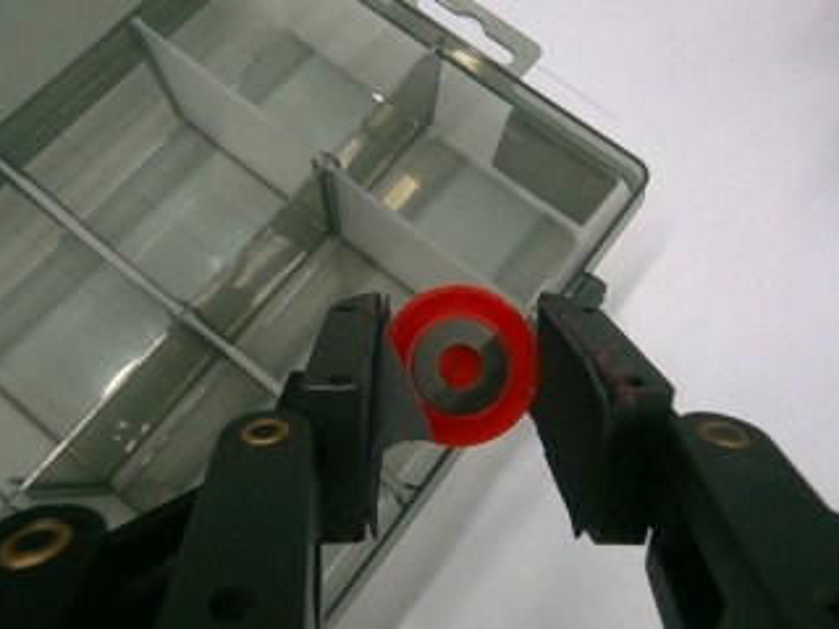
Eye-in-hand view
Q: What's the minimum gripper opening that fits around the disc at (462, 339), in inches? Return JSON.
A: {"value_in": 0.8}
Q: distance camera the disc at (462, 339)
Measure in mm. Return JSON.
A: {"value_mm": 88}
